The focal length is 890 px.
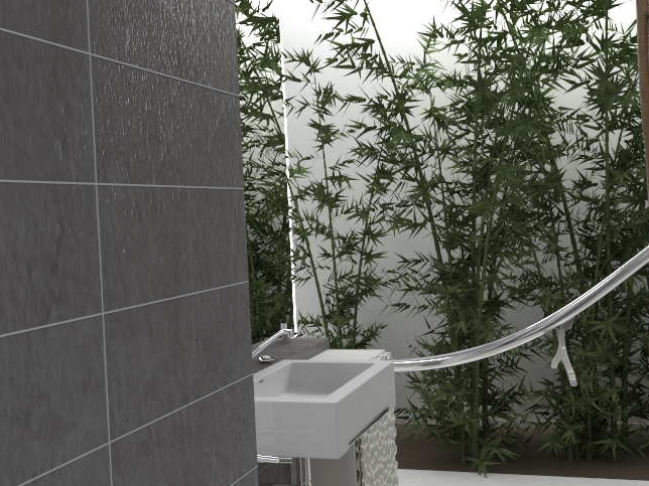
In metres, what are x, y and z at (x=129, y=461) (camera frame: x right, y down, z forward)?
(-0.21, 0.23, 0.96)

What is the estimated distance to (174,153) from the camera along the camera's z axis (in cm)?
108

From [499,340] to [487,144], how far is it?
2163mm

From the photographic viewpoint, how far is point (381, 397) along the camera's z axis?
2.78 meters

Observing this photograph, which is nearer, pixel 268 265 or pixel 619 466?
pixel 268 265

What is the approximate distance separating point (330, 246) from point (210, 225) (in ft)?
17.9

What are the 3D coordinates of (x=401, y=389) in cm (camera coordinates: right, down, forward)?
(56, 106, 650)

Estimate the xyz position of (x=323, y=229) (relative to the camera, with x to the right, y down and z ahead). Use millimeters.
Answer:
(-4, -88, 5991)

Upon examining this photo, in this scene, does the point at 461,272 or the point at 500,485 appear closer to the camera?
the point at 500,485

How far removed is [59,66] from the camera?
0.86 m

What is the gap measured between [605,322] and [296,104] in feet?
9.10

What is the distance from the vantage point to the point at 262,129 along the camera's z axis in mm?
3307

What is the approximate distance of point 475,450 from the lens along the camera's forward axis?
515 centimetres

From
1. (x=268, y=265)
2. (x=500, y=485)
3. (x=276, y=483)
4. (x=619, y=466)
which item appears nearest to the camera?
(x=276, y=483)

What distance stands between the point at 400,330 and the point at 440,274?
1056mm

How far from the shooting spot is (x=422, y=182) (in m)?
5.42

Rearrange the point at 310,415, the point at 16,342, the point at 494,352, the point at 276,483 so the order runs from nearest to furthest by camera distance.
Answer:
the point at 16,342 → the point at 310,415 → the point at 276,483 → the point at 494,352

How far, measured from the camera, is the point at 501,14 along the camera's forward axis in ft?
20.2

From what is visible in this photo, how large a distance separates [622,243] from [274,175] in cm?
293

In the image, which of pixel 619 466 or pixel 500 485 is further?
pixel 619 466

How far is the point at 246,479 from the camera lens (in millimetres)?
1252

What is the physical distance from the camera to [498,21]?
6.17 metres

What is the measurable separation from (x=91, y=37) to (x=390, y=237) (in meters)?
5.61
